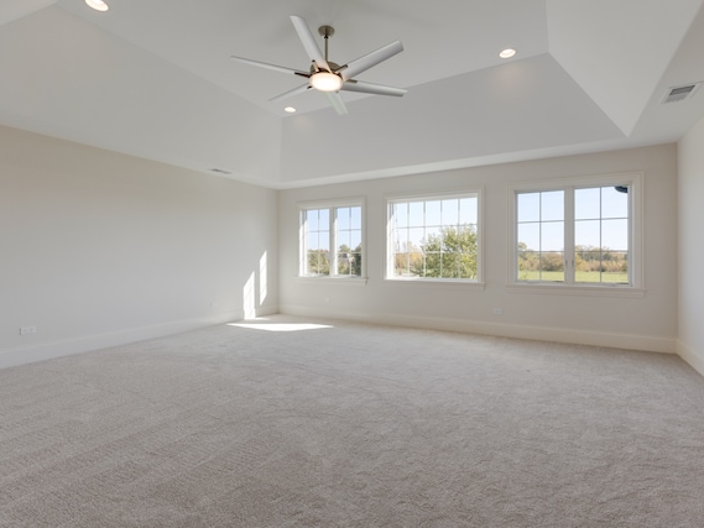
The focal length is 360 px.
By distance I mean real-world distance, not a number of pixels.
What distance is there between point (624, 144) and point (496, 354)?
307 cm

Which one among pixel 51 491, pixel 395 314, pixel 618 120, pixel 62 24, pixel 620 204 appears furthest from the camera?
pixel 395 314

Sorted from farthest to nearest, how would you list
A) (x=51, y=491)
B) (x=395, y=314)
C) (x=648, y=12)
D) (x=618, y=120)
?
(x=395, y=314) → (x=618, y=120) → (x=648, y=12) → (x=51, y=491)

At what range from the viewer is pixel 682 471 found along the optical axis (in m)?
1.97

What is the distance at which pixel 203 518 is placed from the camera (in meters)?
1.66

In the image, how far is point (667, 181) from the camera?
173 inches

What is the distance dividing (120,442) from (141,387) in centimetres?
107

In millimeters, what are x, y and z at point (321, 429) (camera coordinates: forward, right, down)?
(2514, -211, 1148)

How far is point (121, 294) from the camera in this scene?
5.13m

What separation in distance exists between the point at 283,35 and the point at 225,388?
11.0ft

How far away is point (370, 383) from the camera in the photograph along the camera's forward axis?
134 inches

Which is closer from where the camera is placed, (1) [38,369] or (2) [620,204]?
(1) [38,369]

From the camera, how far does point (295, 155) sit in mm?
6192

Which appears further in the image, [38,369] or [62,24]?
[38,369]

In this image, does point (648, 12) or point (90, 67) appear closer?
point (648, 12)

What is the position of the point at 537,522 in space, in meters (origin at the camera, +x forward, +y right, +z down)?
(1.60, 0.84, 1.16)

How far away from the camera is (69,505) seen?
178 cm

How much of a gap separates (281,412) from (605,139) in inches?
184

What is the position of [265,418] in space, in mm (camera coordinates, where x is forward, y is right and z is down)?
(2694, -637, 1143)

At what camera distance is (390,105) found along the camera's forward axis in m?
4.82

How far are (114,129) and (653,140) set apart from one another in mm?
6399

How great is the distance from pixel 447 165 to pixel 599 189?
212 centimetres

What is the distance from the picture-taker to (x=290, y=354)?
445 cm
